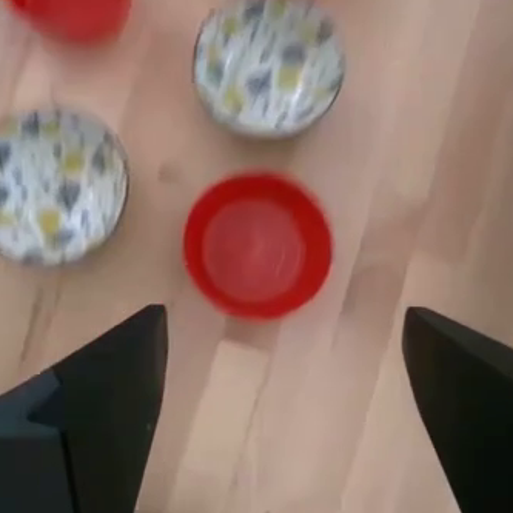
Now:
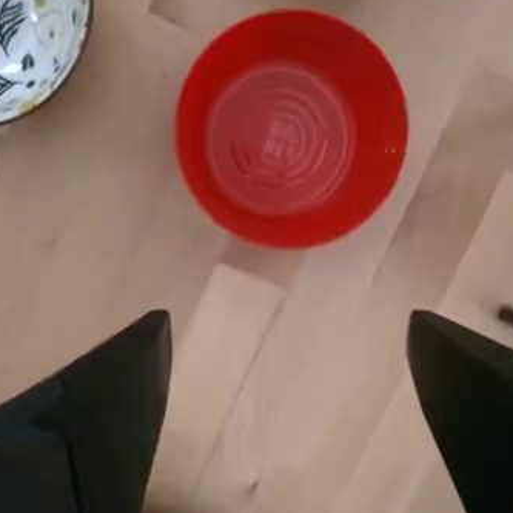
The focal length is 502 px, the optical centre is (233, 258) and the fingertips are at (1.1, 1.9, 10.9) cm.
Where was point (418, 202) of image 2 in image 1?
[354, 284]
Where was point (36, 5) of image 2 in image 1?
[88, 185]
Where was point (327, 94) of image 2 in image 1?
[277, 215]
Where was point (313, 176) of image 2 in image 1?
[278, 270]
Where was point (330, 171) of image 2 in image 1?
[289, 266]
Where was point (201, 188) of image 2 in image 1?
[203, 285]
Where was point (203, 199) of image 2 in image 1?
[205, 292]
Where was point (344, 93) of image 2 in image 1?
[288, 213]
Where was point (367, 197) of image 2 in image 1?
[315, 276]
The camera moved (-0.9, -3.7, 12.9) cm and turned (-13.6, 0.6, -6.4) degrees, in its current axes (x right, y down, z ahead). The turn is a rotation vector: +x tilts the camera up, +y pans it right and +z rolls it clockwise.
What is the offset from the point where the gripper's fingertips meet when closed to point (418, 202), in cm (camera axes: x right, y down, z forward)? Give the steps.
In image 1: (354, 284)
Lens distortion: small
With the camera's turn undone = (354, 284) rotated by (13.6, -0.6, 6.4) degrees = (353, 177)
Parallax in x = 353 - 418 = -65 px
Pixels from centre = 353 - 233 = 120 px
Depth = (focal length · move right - pixels from centre · move ahead) / parallax = (502 · (-0.9) - 120 · 12.9) / (-65) = (-451.8 - 1548) / (-65) = -1999.8 / (-65) = 30.8 cm
Right of the camera = (x - centre x) · depth / focal length = (418 - 233) · 30.8 / 502 = 11.4 cm
Down from the camera = (y - centre y) · depth / focal length = (202 - 258) · 30.8 / 502 = -3.4 cm
From the fingertips = (right, down, depth) - fingertips = (11.4, -3.4, 30.8) - (1.1, 1.9, 10.9) = (10.3, -5.3, 19.9) cm
Would the fingertips close on that exact spot? no
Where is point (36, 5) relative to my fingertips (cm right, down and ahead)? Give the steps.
In image 1: (88, 185)
Lens distortion: small
With the camera's turn undone = (88, 185) rotated by (13.6, -0.6, 6.4) degrees = (89, 38)
Parallax in x = 89 - 36 = 53 px
Pixels from centre = 89 - 233 = -144 px
Depth = (focal length · move right - pixels from centre · move ahead) / parallax = (502 · (-0.9) - (-144) · 12.9) / 53 = (-451.8 - (-1857.6)) / 53 = 1405.8 / 53 = 26.5 cm
Right of the camera ≈ -10.6 cm
Down from the camera ≈ -13.5 cm
From the fingertips = (right, down, depth) - fingertips = (-10.6, -13.5, 26.5) - (1.1, 1.9, 10.9) = (-11.7, -15.4, 15.6) cm
Would the fingertips close on that exact spot? no
